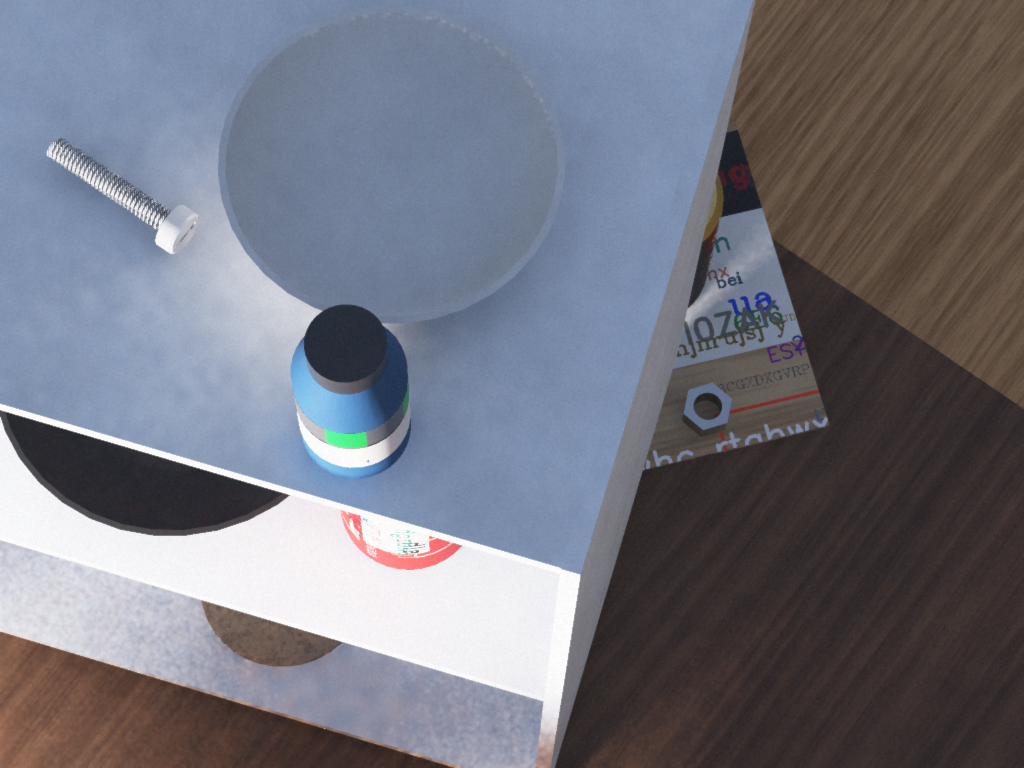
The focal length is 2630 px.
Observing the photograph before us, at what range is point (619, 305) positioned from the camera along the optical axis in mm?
1050

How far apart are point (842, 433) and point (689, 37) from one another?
0.483m

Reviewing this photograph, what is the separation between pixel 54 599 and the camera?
58.09 inches

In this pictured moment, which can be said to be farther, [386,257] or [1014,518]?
[1014,518]

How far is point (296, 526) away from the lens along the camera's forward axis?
4.117 feet

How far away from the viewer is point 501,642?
1.238 m

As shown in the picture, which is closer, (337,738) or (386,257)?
(386,257)

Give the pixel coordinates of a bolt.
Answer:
(128, 196)

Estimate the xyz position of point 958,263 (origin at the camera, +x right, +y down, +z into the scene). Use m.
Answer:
(0.380, -0.103, 2.238)

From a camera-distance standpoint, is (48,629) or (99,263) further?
(48,629)

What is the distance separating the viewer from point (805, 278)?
5.110 ft

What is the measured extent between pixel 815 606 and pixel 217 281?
55.3 centimetres

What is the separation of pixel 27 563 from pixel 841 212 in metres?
0.981

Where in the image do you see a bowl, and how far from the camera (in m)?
(391,163), 1.065 m

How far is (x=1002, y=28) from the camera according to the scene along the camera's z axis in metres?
2.313

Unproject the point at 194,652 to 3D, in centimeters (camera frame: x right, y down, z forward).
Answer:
(-17.7, 15.0, 146.7)

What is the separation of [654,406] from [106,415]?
0.416 m

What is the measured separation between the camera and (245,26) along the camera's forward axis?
108.9 cm

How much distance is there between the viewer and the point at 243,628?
57.78 inches
